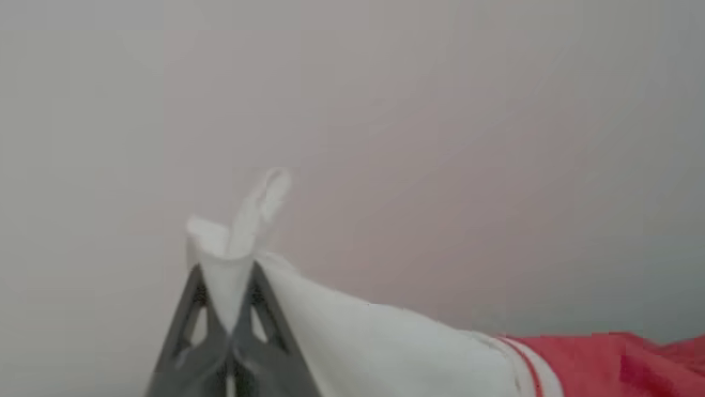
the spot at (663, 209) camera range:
514 millimeters.
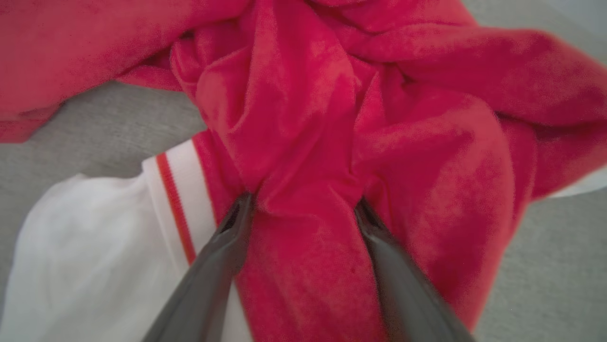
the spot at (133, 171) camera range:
113 millimeters.
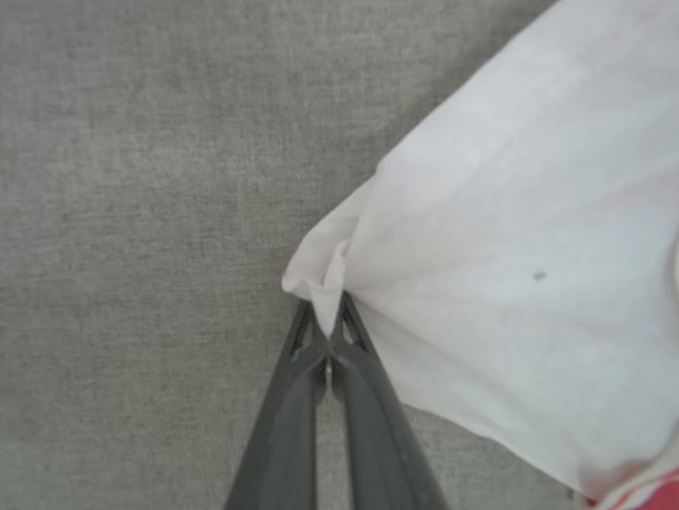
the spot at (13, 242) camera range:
86 millimeters.
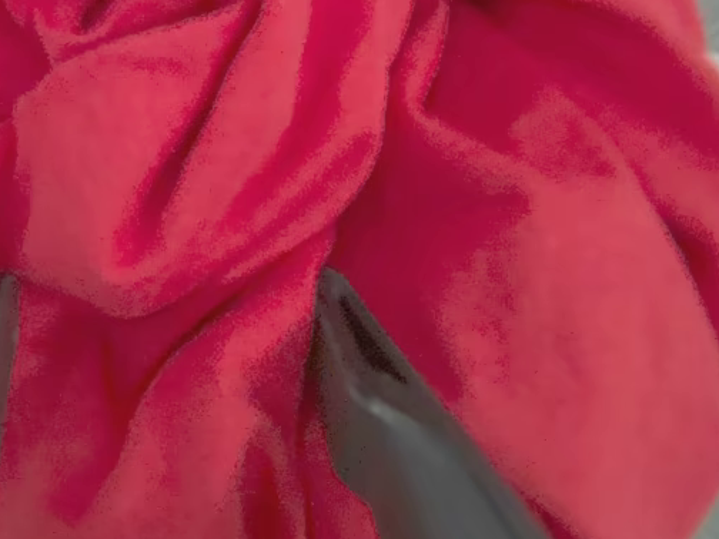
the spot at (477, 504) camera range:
72 millimeters.
